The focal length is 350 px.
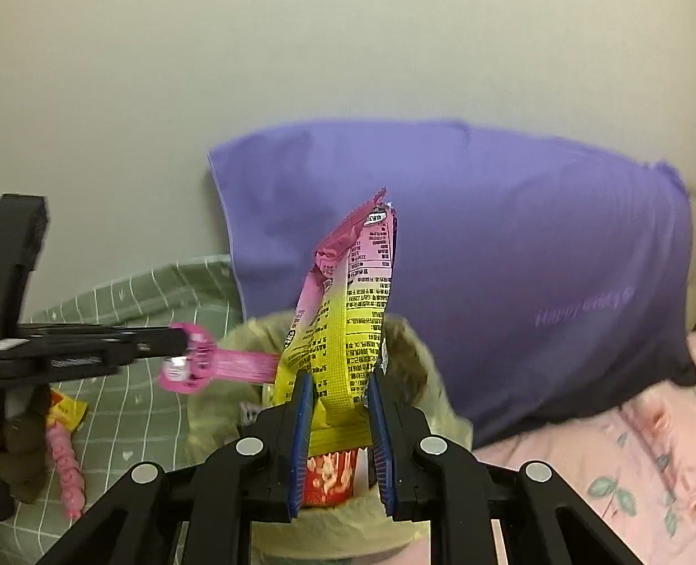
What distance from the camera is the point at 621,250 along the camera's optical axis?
502 mm

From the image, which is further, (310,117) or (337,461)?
(310,117)

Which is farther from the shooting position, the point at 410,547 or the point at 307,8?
the point at 307,8

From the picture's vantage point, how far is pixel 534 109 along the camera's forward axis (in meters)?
0.51

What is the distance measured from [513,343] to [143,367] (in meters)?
0.56

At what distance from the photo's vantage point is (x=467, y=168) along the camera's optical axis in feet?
1.39

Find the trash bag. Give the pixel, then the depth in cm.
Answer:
(417, 366), 27.7 cm

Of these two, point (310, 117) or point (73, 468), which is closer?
point (73, 468)

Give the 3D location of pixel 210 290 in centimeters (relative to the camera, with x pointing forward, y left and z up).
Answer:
(46.7, 19.6, -1.0)

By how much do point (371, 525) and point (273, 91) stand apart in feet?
1.62

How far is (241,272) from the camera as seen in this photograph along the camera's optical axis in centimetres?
42.1

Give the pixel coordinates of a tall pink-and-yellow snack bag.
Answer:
(338,333)

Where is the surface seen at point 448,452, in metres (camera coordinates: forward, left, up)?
(0.075, -0.025, -0.041)

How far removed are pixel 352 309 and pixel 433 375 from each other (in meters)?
0.15

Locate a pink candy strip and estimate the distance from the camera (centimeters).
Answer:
(67,467), 26.2 centimeters

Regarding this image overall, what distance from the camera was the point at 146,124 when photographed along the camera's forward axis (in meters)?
0.39

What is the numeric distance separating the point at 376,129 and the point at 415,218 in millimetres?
136

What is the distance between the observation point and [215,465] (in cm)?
6.9

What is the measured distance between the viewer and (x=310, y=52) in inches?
15.68

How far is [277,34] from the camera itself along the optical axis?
0.38 m
